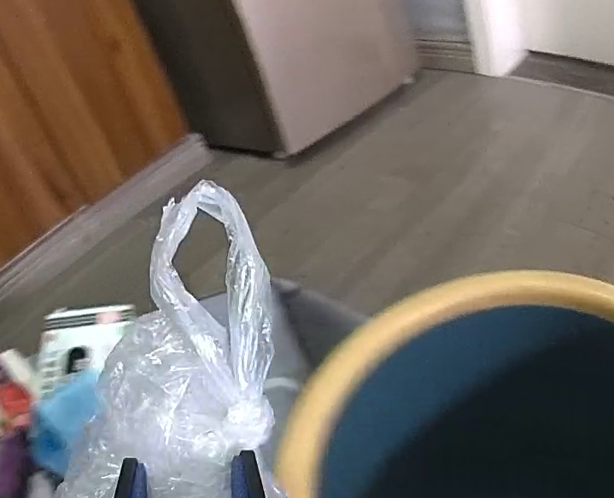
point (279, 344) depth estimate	36.4 centimetres
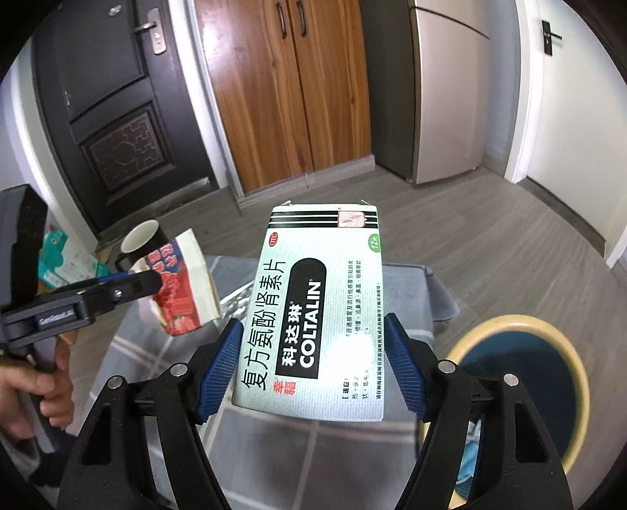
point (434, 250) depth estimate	67.6 centimetres
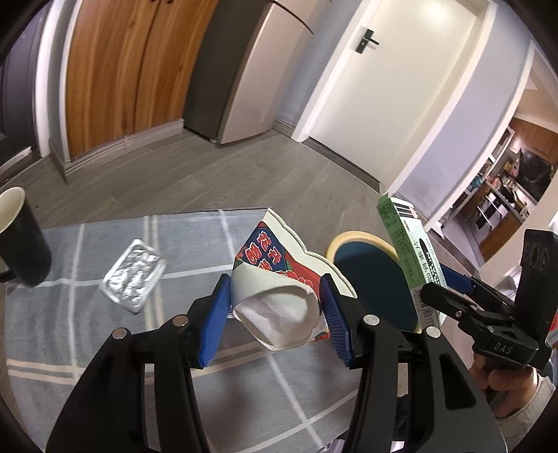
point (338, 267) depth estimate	47.6 centimetres
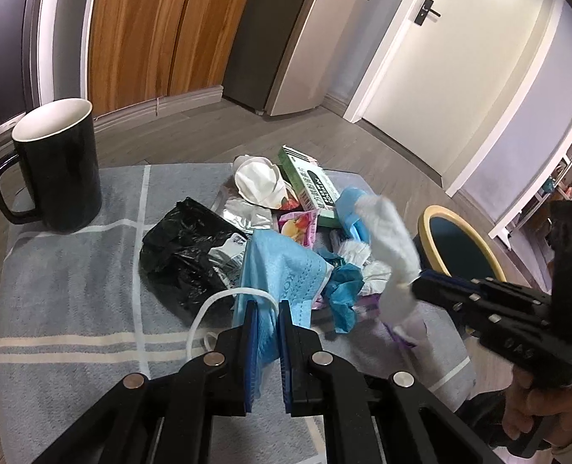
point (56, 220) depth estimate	17.7 centimetres
